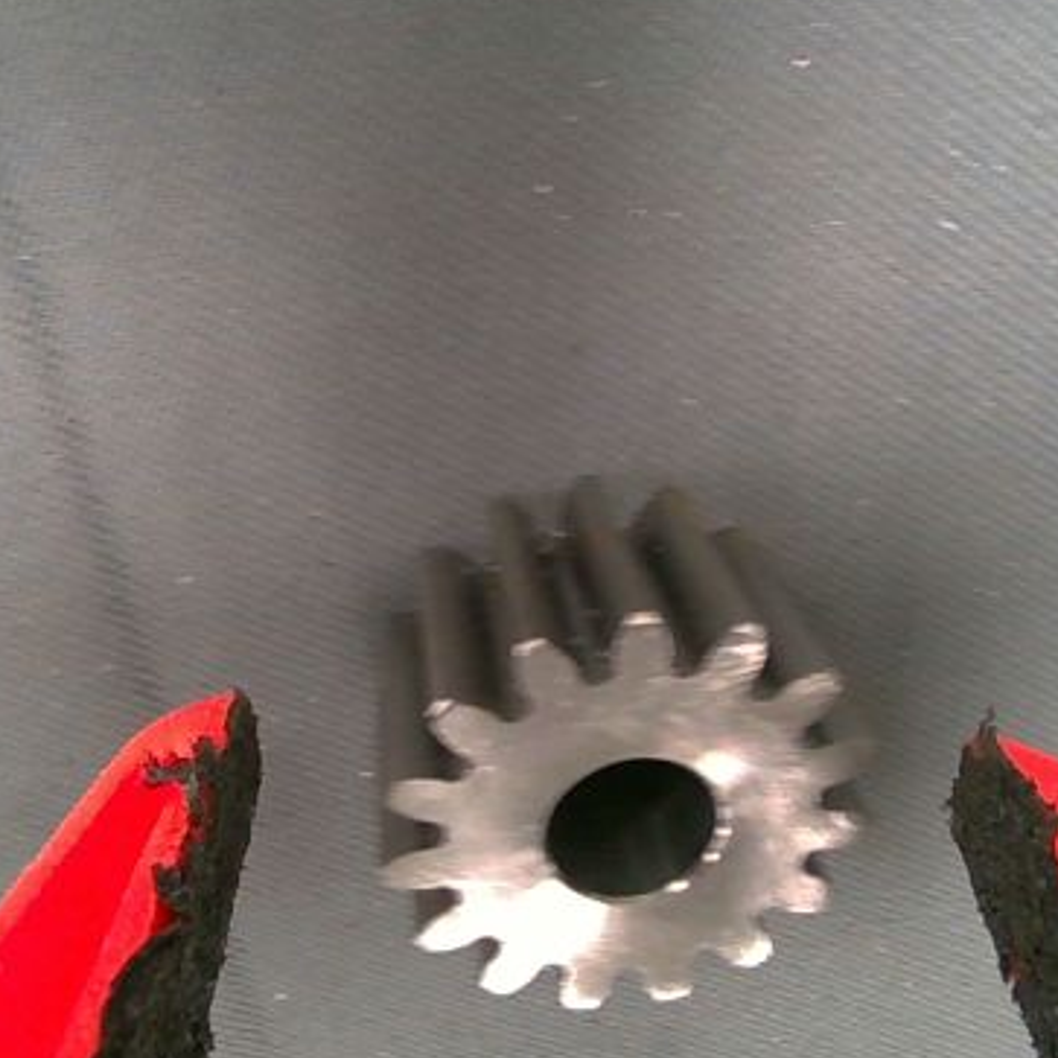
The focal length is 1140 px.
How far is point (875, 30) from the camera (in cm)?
9.5
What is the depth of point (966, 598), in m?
0.121
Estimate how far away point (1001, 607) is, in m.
0.122
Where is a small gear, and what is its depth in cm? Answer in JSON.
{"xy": [631, 689], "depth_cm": 8.6}
